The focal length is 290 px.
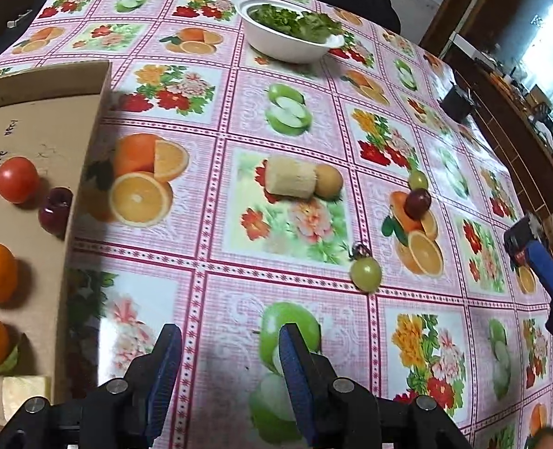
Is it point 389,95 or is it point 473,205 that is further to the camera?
point 389,95

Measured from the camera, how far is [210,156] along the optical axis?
0.721 ft

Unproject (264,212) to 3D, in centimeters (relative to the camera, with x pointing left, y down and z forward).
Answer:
(0.9, -0.9, 20.7)

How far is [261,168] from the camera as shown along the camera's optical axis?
8.99 inches

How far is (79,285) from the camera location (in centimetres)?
13.8

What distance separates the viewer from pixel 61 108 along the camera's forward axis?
197 mm

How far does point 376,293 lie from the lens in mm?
201

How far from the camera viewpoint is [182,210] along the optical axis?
18.7cm

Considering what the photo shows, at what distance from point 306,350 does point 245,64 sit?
0.323 m

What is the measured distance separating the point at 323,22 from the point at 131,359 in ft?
1.367

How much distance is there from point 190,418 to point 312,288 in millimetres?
111

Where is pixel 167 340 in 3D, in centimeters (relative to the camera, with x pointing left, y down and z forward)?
(4.0, 4.3, 9.6)

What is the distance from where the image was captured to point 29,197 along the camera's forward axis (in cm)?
13.9

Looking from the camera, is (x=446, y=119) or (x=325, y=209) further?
(x=446, y=119)

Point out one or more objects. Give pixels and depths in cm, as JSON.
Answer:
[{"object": "green grape", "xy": [366, 272], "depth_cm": 18.8}, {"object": "tabletop", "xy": [197, 105], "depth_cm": 24.7}, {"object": "cardboard tray", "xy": [90, 138], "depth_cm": 15.4}, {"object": "brown fruit", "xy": [328, 180], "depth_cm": 21.6}, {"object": "tomato", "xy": [17, 180], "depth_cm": 12.7}, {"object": "dark plum", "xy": [418, 203], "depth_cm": 24.5}]

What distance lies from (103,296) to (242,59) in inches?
12.19

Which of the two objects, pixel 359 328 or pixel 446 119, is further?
pixel 446 119

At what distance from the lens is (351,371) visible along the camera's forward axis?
0.539ft
